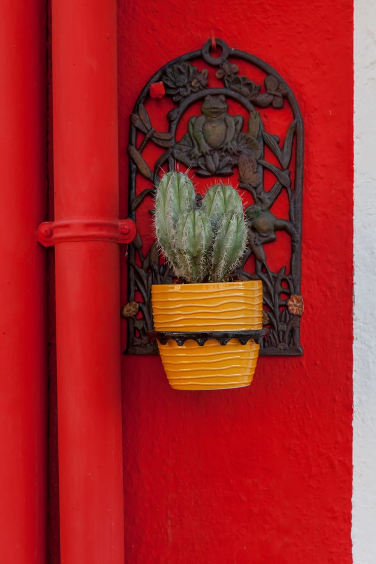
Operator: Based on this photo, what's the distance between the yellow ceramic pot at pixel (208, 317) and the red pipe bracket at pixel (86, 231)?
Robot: about 180mm
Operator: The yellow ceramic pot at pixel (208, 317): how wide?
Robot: about 115mm
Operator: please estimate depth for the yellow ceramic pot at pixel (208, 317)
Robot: about 1004mm
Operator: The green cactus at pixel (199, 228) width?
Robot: about 101mm
